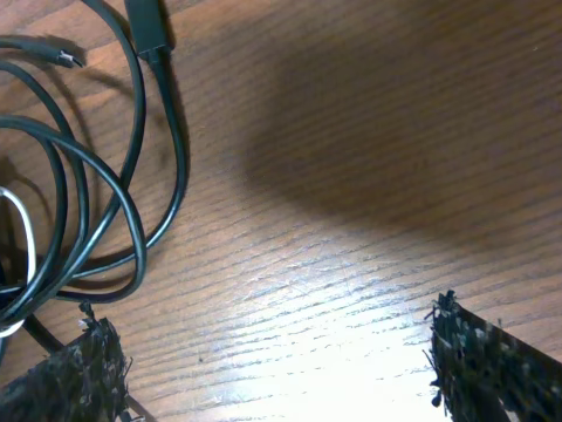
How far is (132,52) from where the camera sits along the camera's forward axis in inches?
6.55

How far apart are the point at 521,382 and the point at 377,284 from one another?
0.086m

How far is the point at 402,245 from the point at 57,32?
18.6 cm

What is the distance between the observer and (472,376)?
8.4 centimetres

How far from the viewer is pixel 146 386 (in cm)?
17.8

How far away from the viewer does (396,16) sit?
0.479ft

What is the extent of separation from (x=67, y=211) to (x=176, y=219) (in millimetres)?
55

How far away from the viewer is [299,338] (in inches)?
6.35

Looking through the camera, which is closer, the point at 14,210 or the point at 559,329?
the point at 559,329

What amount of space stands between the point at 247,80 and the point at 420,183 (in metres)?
0.082

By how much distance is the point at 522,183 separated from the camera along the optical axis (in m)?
0.141

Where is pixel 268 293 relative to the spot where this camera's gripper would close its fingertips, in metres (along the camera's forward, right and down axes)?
(0.068, -0.002, 0.001)

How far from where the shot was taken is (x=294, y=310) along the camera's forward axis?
161mm

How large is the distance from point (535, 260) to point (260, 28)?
0.139 meters

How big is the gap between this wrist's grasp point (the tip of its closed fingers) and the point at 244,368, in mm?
81

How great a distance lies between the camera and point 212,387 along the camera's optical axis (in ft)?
0.561

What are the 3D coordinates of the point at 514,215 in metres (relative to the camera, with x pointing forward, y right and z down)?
(0.142, 0.086, 0.001)

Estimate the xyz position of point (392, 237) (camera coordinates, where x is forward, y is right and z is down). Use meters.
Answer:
(0.151, 0.044, 0.010)

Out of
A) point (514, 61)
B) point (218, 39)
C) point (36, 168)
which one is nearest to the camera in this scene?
point (514, 61)

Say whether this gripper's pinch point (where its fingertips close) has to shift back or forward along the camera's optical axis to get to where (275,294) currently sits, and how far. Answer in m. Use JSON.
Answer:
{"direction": "forward", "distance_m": 0.067}

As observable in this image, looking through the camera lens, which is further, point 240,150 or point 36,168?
point 36,168

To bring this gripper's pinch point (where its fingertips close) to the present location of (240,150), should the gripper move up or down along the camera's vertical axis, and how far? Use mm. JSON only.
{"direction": "up", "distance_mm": 60}

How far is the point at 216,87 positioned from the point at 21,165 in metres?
0.110

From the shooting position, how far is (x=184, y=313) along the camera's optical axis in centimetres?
17.2

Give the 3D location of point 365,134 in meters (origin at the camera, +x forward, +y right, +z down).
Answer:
(0.151, 0.033, -0.030)

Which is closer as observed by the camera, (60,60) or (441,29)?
(441,29)

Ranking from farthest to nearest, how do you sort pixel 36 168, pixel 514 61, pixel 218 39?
pixel 36 168 > pixel 218 39 > pixel 514 61
